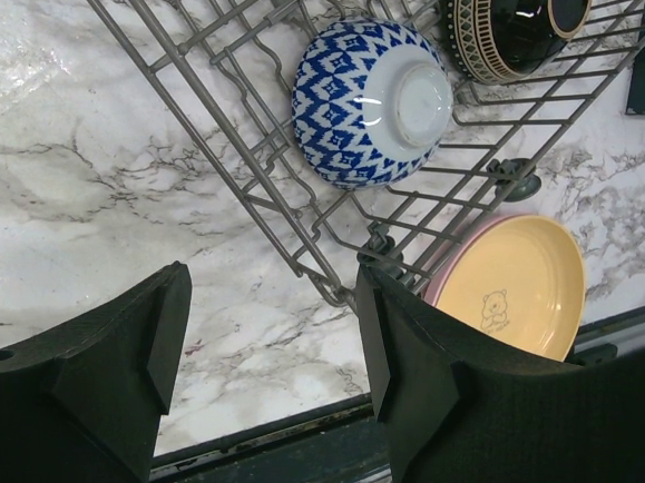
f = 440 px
(1) Set the gripper width for the blue-white bowl near (371, 88): how wide is it? Roughly is fine.
Solution: 10cm
(2) So how far away from us is the dark brown bowl near (517, 3) in this picture? Roughly is fine.
Solution: 29cm
(3) How far off is the blue-white bowl near (371, 88) from whoever took this picture? Roughly is fine.
Solution: 25cm
